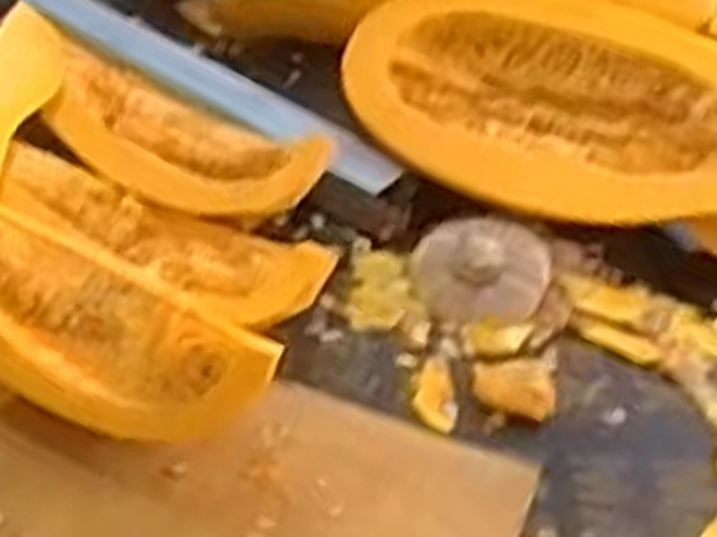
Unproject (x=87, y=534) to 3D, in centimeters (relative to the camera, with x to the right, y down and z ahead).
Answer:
(-14.4, 14.3, 72.6)

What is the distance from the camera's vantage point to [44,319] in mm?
792

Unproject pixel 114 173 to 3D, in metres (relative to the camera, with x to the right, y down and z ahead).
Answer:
(-0.165, -0.066, 0.928)

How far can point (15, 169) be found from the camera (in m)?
0.918

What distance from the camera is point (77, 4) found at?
1083 millimetres

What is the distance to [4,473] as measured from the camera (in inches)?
29.45

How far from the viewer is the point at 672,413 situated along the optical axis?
2.853ft

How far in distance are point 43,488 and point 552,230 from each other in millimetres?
393

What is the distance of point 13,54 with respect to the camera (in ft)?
3.127

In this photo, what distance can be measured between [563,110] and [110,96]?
30.9cm

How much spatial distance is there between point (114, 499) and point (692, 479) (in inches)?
13.00

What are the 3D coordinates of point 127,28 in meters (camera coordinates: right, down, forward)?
(-0.178, -0.186, 1.057)

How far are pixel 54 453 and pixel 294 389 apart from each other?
0.148 meters

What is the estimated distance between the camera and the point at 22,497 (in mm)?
738

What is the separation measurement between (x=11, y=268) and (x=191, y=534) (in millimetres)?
193

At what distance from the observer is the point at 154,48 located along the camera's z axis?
1.028 metres

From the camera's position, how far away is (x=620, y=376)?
0.886 meters
